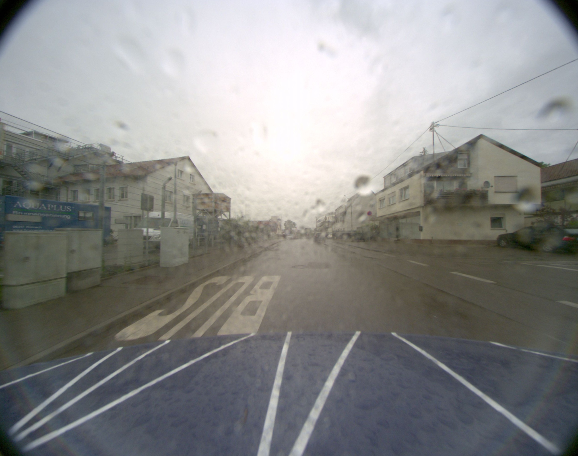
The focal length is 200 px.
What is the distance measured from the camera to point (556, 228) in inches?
608

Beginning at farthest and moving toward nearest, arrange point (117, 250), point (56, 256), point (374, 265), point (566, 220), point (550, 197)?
1. point (550, 197)
2. point (566, 220)
3. point (374, 265)
4. point (117, 250)
5. point (56, 256)

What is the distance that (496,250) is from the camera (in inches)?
610

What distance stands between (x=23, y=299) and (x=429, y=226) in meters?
23.0

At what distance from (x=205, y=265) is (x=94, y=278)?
3952 mm

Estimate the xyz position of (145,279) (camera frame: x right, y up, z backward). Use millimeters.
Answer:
(-4529, -1559, -6375)

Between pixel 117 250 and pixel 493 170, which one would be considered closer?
pixel 117 250

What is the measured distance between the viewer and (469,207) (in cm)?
1825

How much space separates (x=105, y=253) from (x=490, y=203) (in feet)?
82.5

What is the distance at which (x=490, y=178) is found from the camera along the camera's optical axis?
17.2 m

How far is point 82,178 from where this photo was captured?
23.8 meters

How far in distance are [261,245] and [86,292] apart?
1743cm

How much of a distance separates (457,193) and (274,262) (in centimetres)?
1625

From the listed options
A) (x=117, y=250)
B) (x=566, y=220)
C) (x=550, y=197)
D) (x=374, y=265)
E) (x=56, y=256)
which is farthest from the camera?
(x=550, y=197)

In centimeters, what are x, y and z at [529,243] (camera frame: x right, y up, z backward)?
(1672, -92, -1418)

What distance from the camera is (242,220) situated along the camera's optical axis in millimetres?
18483

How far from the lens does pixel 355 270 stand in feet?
28.3

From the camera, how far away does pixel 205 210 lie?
63.8ft

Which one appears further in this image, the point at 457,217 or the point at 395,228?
the point at 395,228

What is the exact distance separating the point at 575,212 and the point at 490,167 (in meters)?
9.51

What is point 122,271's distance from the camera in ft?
21.0

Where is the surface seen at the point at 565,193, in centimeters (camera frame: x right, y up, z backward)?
(2790, 369, -2058)

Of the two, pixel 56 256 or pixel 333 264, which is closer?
pixel 56 256
